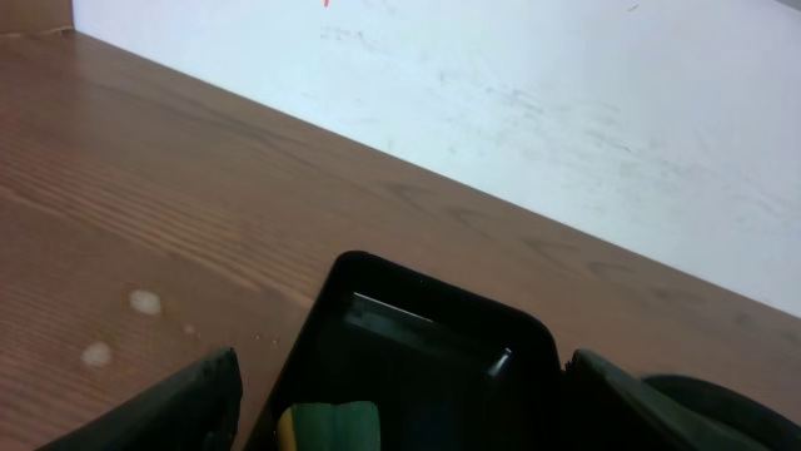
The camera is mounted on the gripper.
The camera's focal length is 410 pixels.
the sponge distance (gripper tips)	15.2 centimeters
